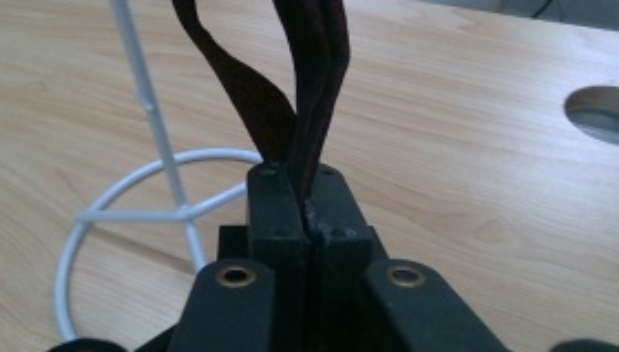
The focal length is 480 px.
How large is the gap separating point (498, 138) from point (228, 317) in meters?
0.238

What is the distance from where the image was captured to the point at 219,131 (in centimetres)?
27.8

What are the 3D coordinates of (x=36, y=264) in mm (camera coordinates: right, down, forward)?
(-134, 44, 221)

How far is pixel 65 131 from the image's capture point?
285 millimetres

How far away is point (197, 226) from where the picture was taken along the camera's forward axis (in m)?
0.234

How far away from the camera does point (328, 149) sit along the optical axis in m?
0.268

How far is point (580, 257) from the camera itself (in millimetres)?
221

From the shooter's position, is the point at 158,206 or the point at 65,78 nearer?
the point at 158,206

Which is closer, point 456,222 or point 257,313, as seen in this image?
point 257,313

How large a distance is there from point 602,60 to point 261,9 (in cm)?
22.8

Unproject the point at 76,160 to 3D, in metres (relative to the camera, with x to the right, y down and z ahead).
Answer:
(-0.137, -0.009, 0.268)

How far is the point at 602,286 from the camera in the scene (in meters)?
0.212

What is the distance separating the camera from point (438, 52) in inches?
12.79

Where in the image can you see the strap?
[306,45]

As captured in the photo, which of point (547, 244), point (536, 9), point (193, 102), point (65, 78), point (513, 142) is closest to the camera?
point (547, 244)

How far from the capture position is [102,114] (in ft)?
0.967

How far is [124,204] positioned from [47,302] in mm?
61

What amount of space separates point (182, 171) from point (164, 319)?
0.283 feet
